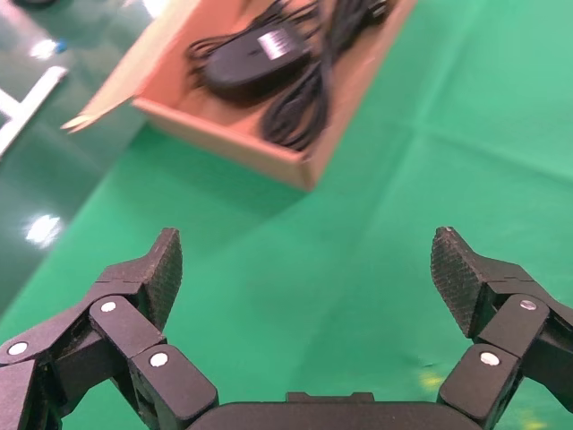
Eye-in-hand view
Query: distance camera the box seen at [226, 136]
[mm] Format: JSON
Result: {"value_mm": 320}
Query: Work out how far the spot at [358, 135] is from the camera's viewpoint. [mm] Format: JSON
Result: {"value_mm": 346}
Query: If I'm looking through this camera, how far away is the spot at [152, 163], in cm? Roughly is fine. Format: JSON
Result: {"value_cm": 39}
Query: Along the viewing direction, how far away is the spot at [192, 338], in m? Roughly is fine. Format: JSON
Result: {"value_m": 0.32}
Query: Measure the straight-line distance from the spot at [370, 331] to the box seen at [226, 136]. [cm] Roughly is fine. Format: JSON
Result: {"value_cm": 19}
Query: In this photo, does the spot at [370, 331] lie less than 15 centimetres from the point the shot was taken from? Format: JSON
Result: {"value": false}
